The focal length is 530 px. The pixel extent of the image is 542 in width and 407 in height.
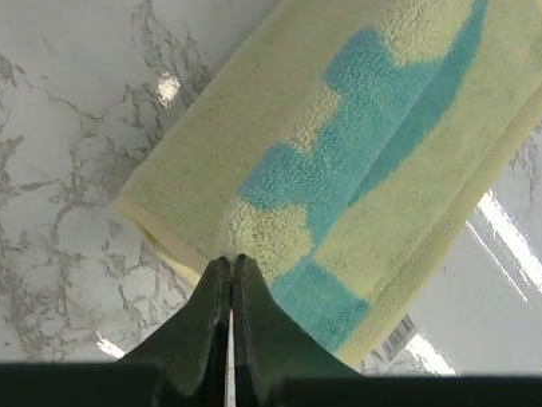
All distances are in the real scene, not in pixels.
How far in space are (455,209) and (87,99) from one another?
20.5 cm

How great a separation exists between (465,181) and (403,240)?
2.01 inches

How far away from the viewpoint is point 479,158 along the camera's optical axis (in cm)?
30.3

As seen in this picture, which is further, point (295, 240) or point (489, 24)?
point (489, 24)

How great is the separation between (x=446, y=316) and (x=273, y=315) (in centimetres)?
24.1

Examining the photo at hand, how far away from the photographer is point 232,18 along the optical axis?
0.231 metres

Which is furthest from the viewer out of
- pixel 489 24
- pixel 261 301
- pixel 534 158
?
pixel 534 158

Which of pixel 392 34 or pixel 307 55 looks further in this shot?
pixel 307 55

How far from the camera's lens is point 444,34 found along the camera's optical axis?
0.161 m

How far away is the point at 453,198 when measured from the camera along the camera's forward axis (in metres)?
0.299

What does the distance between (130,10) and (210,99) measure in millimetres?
49

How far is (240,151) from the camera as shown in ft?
0.678

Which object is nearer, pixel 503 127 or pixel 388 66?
pixel 388 66

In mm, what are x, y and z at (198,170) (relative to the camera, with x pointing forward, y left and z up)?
(205, 29, 13)

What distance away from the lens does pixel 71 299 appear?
0.216 metres

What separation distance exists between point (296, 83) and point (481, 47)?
136 mm

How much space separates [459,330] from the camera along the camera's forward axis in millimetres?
320

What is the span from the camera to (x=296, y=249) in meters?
0.159

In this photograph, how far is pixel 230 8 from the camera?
230 mm

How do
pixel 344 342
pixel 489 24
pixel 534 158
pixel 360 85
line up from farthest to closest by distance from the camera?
1. pixel 534 158
2. pixel 489 24
3. pixel 344 342
4. pixel 360 85

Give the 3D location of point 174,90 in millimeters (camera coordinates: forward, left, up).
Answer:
(223, 42, 49)

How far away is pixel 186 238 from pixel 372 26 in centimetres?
9.6

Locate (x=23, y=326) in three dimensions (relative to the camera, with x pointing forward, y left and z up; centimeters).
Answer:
(20.8, 10.2, -5.0)
